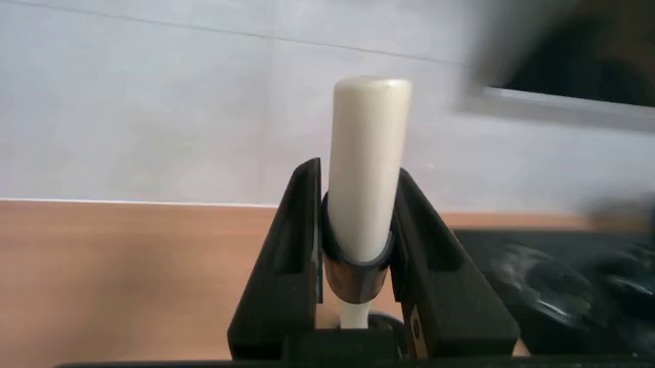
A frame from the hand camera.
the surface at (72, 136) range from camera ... 0.655 metres.
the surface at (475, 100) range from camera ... 0.768 metres.
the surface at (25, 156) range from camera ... 0.665 metres.
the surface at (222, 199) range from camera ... 0.803 metres.
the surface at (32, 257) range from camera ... 0.576 metres.
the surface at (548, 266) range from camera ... 0.851 metres.
